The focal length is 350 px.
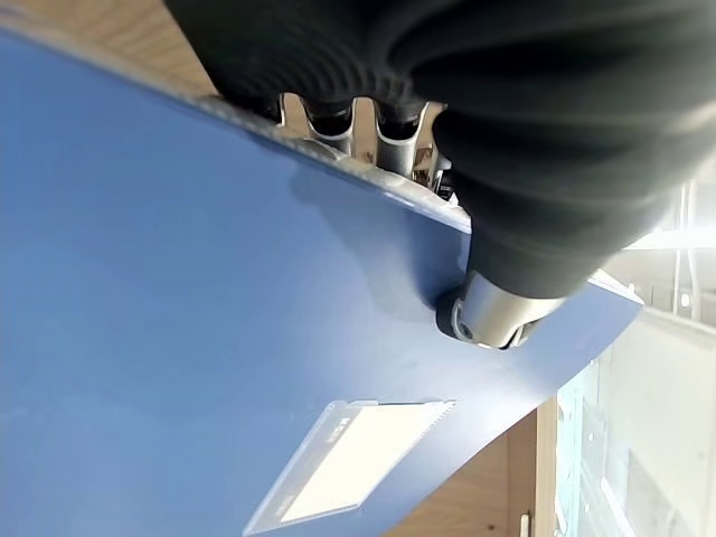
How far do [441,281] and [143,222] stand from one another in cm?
9.4

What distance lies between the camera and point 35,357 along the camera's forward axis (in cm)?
8.9

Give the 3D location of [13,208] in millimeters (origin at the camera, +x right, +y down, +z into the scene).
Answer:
(-70, -16, 70)

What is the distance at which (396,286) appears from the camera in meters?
0.124

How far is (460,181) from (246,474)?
0.153m

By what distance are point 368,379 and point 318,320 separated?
0.145ft

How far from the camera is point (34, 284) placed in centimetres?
7.9

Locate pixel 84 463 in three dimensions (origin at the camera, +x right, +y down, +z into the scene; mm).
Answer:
(-94, 58, 116)

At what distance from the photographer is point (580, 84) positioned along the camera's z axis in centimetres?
4.4

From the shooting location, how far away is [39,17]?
6.1cm

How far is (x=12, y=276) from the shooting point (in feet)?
0.252

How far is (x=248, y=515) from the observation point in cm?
17.6

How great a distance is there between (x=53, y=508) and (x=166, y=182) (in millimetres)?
130

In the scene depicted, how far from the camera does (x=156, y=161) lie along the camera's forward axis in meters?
0.075

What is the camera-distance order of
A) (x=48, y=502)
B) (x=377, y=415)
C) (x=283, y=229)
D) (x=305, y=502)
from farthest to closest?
(x=305, y=502) > (x=377, y=415) > (x=48, y=502) > (x=283, y=229)

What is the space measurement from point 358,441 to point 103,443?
106mm

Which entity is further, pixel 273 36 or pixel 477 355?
pixel 477 355

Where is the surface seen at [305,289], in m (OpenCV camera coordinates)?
(-0.019, 0.000, 0.111)

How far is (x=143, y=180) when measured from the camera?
3.00 inches

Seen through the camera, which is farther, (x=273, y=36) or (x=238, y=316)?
(x=238, y=316)

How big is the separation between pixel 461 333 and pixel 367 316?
3.3cm

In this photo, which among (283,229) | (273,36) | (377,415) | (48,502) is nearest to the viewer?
(273,36)
